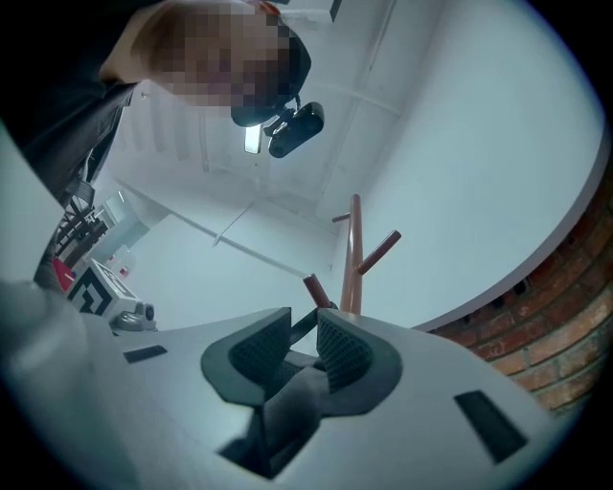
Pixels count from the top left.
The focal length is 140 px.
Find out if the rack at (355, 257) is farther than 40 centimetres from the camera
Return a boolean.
false

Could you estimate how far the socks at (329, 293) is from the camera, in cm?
not in the image

